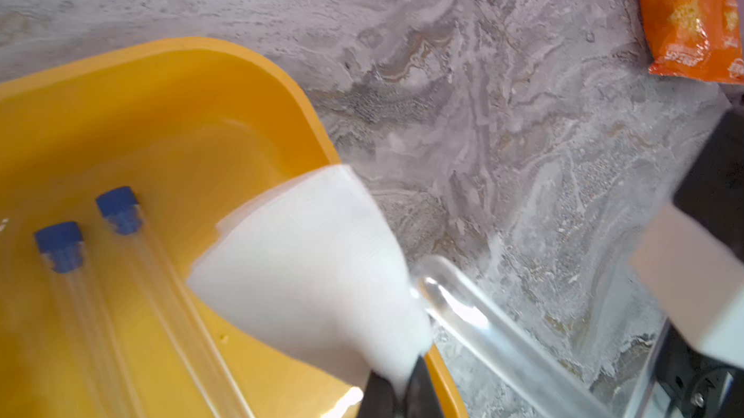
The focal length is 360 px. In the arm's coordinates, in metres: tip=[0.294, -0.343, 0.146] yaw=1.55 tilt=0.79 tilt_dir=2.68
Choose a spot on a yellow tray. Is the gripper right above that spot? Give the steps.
Yellow tray: pixel (183, 120)
Going straight down, the gripper lands at: (313, 311)
Error right in the image ≈ -0.077 m
Error up in the image ≈ 0.099 m
Image right, in the arm's axes = (cos(yaw), sin(yaw)) = (cos(1.55), sin(1.55)) = (0.021, 1.000)
Image up, in the arm's axes = (-sin(yaw), cos(yaw)) = (-1.000, 0.021)
Move = error right × image right + error up × image up = -0.077 × (0.021, 1.000) + 0.099 × (-1.000, 0.021) = (-0.101, -0.075) m
Goal = tip + move = (0.294, -0.343) + (-0.101, -0.075) = (0.193, -0.418) m
Length of the move = √((-0.101)² + (-0.075)²) = 0.126 m
Lined up (within 0.02 m)? 0.126 ≥ 0.02, so no
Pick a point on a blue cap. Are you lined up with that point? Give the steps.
Blue cap: pixel (116, 204)
Going straight down, the gripper lands at: (313, 311)
Error right in the image ≈ -0.100 m
Error up in the image ≈ 0.054 m
Image right, in the arm's axes = (cos(yaw), sin(yaw)) = (cos(1.55), sin(1.55)) = (0.021, 1.000)
Image up, in the arm's axes = (-sin(yaw), cos(yaw)) = (-1.000, 0.021)
Move = error right × image right + error up × image up = -0.100 × (0.021, 1.000) + 0.054 × (-1.000, 0.021) = (-0.056, -0.099) m
Goal = tip + move = (0.294, -0.343) + (-0.056, -0.099) = (0.238, -0.442) m
Length of the move = √((-0.056)² + (-0.099)²) = 0.114 m
Lined up (within 0.02 m)? 0.114 ≥ 0.02, so no
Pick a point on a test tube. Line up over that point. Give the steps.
Test tube: pixel (152, 267)
Going straight down, the gripper lands at: (313, 311)
Error right in the image ≈ -0.084 m
Error up in the image ≈ 0.025 m
Image right, in the arm's axes = (cos(yaw), sin(yaw)) = (cos(1.55), sin(1.55)) = (0.021, 1.000)
Image up, in the arm's axes = (-sin(yaw), cos(yaw)) = (-1.000, 0.021)
Move = error right × image right + error up × image up = -0.084 × (0.021, 1.000) + 0.025 × (-1.000, 0.021) = (-0.027, -0.083) m
Goal = tip + move = (0.294, -0.343) + (-0.027, -0.083) = (0.267, -0.426) m
Length of the move = √((-0.027)² + (-0.083)²) = 0.087 m
Lined up to begin with (within 0.02 m)? 0.087 ≥ 0.02, so no
